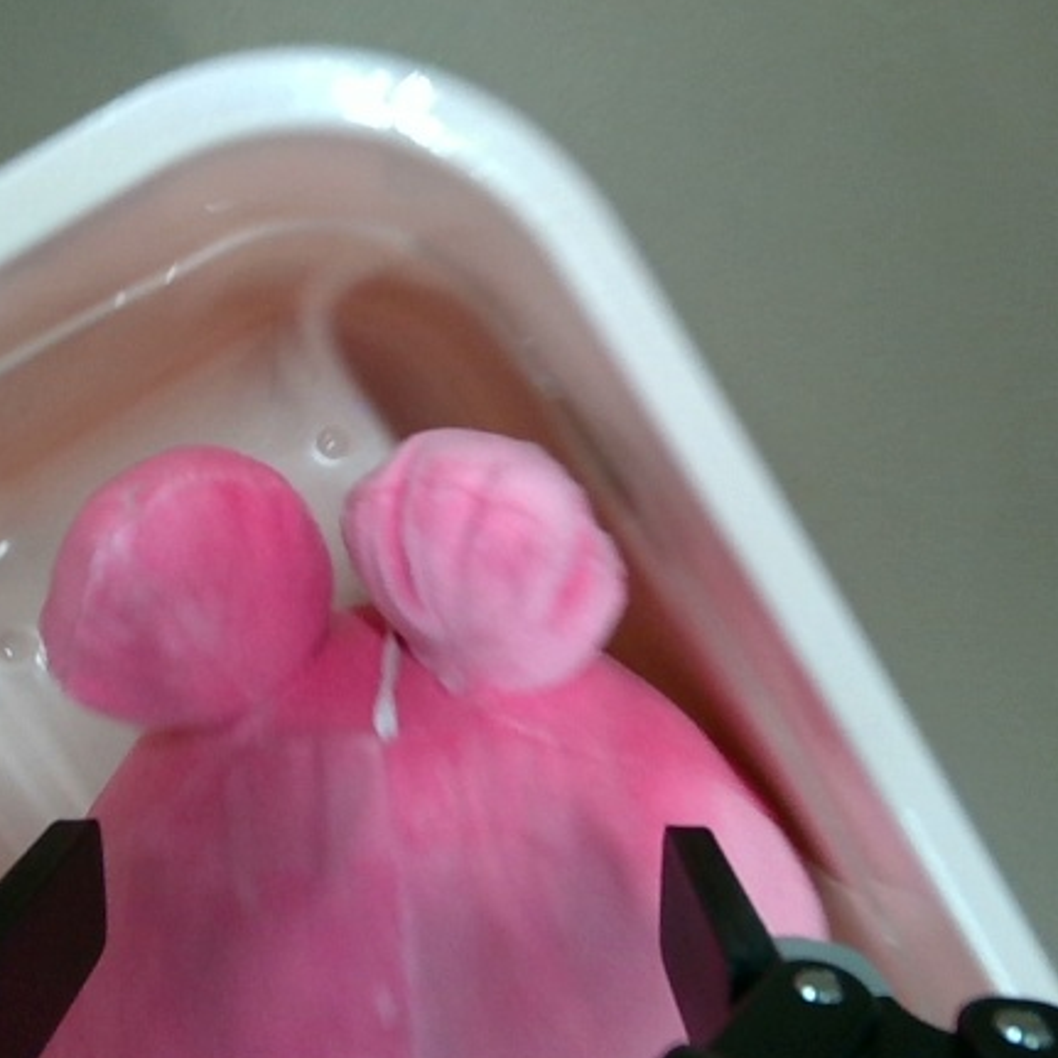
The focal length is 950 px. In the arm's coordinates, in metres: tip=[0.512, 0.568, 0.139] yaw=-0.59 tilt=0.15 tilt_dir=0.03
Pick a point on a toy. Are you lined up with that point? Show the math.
Toy: at (386, 818)
Going straight down, the gripper lands at: (386, 813)
Offset right in the picture ≈ 0.001 m
Offset up in the picture ≈ -0.001 m
Picture right, in the arm's axes = (cos(yaw), sin(yaw)) = (cos(-0.59), sin(-0.59)) = (0.831, -0.556)
Picture up, in the arm's axes = (-sin(yaw), cos(yaw)) = (0.556, 0.831)
Move = offset right · picture right + offset up · picture up = 0.001 · (0.831, -0.556) + (-0.001) · (0.556, 0.831) = (0.000, -0.001) m
Target = tip + move = (0.512, 0.568) + (0.000, -0.001) = (0.512, 0.567) m
Length of the move = √(0.000² + (-0.001)²) = 0.001 m
Lined up (within 0.02 m)? 0.001 < 0.02, so yes
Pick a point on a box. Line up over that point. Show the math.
Box: at (298, 256)
Going straight down, the gripper lands at: (386, 813)
Offset right in the picture ≈ -0.017 m
Offset up in the picture ≈ 0.121 m
Picture right, in the arm's axes = (cos(yaw), sin(yaw)) = (cos(-0.59), sin(-0.59)) = (0.831, -0.556)
Picture up, in the arm's axes = (-sin(yaw), cos(yaw)) = (0.556, 0.831)
Move = offset right · picture right + offset up · picture up = -0.017 · (0.831, -0.556) + 0.121 · (0.556, 0.831) = (0.053, 0.110) m
Target = tip + move = (0.512, 0.568) + (0.053, 0.110) = (0.565, 0.678) m
Length of the move = √(0.053² + 0.110²) = 0.122 m
Lined up to begin with (within 0.02 m)? 0.122 ≥ 0.02, so no
